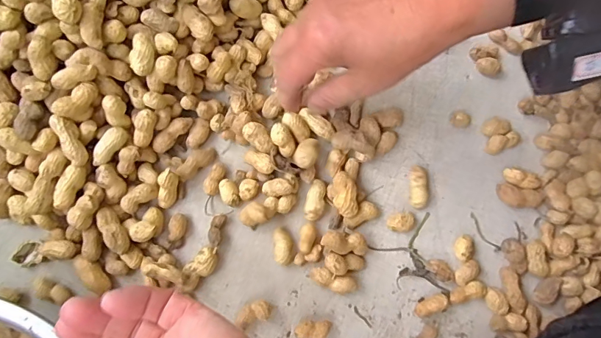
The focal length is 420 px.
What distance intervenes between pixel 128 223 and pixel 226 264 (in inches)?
3.37

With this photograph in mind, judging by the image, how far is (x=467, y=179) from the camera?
0.363 meters

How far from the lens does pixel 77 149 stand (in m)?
0.324

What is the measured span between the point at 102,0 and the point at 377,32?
8.44 inches

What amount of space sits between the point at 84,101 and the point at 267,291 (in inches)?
8.08

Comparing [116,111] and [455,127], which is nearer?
[116,111]

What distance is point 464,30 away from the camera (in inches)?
9.08

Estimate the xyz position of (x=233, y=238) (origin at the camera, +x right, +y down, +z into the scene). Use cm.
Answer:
(-5.5, 5.8, 34.7)

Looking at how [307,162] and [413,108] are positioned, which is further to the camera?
[413,108]

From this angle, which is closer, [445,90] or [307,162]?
[307,162]

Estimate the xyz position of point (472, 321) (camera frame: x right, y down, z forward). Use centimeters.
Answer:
(13.8, 12.2, 33.6)

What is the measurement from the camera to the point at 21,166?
333 millimetres

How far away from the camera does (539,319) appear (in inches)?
12.94

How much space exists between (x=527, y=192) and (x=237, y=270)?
249 millimetres

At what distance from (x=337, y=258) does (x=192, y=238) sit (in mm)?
122

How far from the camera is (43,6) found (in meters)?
0.305

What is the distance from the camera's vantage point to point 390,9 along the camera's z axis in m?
0.234

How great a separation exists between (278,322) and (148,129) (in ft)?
0.608

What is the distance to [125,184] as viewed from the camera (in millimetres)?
342

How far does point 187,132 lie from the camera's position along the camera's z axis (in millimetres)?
356

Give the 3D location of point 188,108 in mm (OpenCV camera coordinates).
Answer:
(-94, -51, 354)
